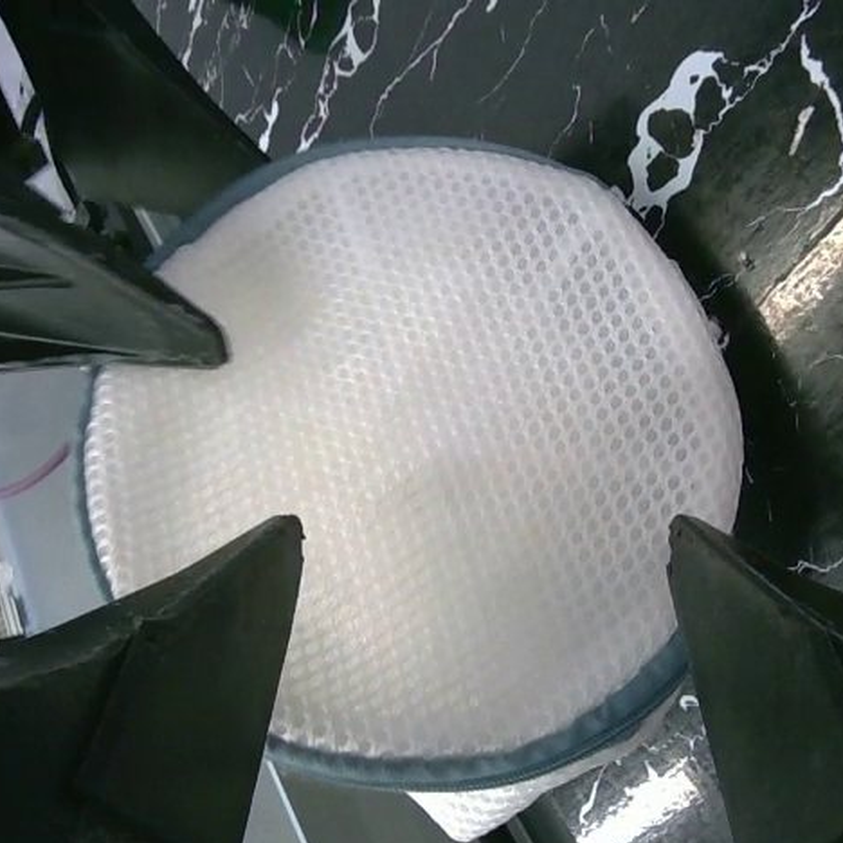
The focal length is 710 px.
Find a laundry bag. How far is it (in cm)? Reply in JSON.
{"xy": [474, 379], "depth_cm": 17.5}
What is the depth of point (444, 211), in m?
0.182
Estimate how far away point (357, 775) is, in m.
0.146
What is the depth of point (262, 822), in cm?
37.8
